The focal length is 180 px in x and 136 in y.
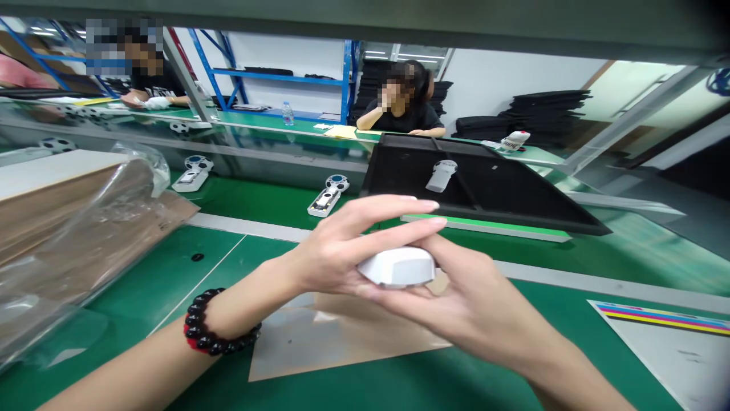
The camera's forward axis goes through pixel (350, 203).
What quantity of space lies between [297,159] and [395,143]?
45.2cm

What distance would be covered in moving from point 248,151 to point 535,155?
4.847ft

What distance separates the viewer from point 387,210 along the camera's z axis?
0.12m

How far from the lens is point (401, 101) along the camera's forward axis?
1012 millimetres

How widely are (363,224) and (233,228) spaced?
35.6cm

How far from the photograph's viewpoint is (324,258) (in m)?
0.12

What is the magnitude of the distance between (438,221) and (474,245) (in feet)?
1.25

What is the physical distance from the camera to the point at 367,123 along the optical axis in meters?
1.14

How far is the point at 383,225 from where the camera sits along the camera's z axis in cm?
40.4

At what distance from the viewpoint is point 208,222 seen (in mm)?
378

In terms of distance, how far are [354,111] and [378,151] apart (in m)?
2.52

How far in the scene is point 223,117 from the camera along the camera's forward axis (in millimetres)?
3359

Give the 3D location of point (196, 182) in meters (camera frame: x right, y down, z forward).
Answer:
(-0.416, -0.076, 0.478)

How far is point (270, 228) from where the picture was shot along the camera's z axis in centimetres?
38.5

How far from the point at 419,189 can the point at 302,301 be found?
41.7 centimetres

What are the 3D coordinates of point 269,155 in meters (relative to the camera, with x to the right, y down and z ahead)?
(-0.324, -0.257, 0.706)

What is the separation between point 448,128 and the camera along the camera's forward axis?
277.4cm

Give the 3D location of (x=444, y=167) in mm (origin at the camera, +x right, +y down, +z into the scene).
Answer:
(275, -140, 518)
